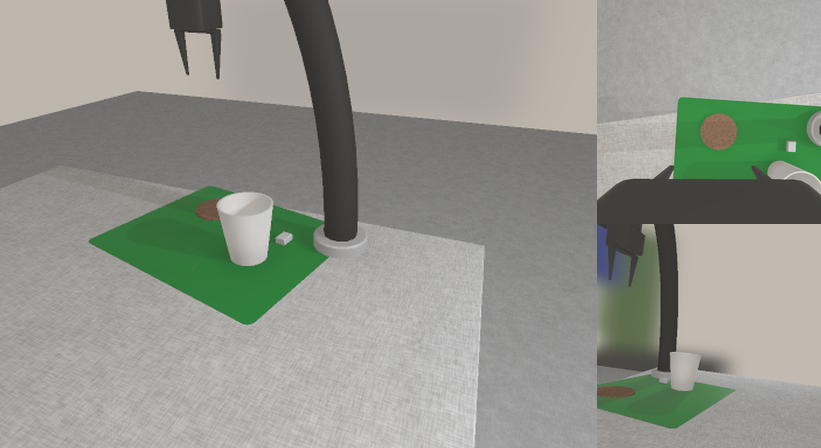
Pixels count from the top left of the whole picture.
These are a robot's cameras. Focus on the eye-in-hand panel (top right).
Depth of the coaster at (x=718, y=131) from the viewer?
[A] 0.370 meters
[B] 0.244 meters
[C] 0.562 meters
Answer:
[A]
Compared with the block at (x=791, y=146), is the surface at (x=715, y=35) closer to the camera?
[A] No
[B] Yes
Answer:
[A]
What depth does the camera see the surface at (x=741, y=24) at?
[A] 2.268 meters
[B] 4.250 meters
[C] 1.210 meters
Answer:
[C]
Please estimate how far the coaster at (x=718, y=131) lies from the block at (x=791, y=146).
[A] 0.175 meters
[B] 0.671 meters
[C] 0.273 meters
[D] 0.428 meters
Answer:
[A]
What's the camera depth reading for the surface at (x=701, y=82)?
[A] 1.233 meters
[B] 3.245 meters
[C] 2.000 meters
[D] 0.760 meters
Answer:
[A]
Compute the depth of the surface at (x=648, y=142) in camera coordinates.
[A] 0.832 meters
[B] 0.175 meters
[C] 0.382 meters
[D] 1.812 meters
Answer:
[C]
